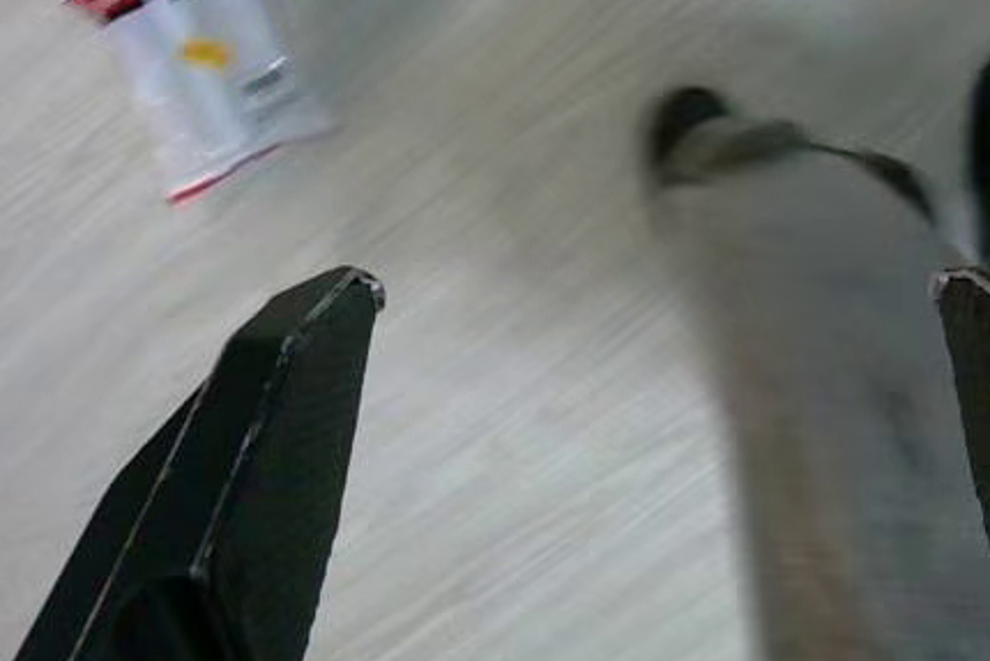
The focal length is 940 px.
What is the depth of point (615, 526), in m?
0.688
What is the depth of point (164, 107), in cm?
63.5
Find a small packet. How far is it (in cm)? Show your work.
Pixel: (224, 97)
Edges: (131, 87), (269, 17)
Span in pixels = √((269 − 131)² + (87 − 17)²) = 155 px
Physical span ≈ 10.5 cm
Depth = focal length × physical span ÷ span in pixels = 940 × 10.5 ÷ 155 = 63.7 cm
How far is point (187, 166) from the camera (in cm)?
64.4
